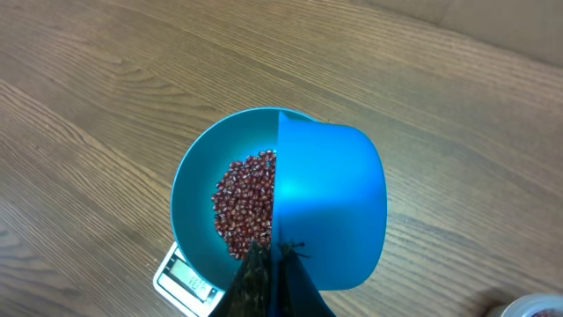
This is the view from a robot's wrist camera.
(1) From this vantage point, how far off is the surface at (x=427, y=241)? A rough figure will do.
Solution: 0.32 meters, roughly.
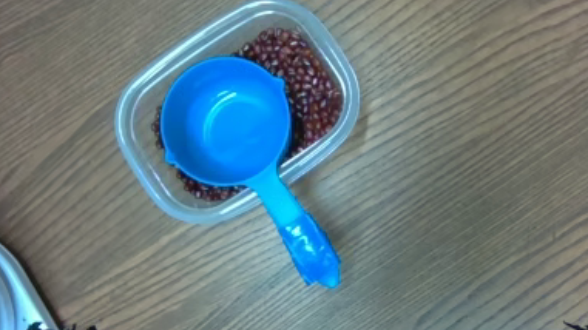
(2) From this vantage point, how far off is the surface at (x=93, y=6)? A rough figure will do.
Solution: 0.44 meters, roughly.
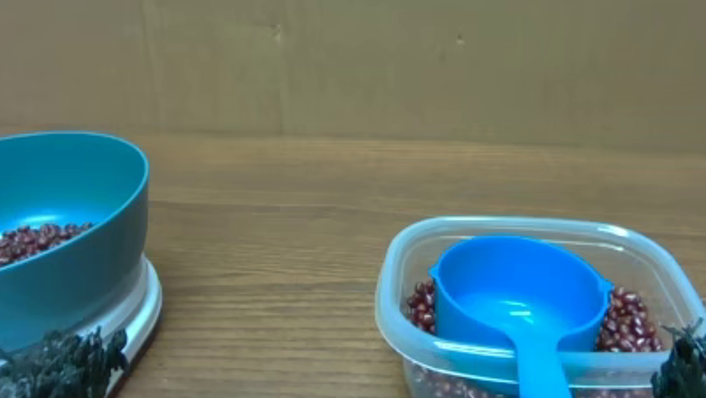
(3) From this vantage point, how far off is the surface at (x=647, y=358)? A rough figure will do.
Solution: 0.25 meters, roughly.
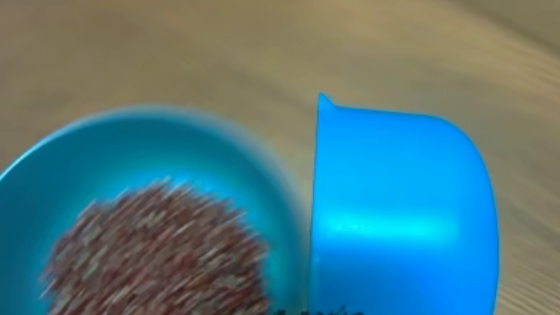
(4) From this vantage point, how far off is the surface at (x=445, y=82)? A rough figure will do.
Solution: 0.39 meters, roughly.
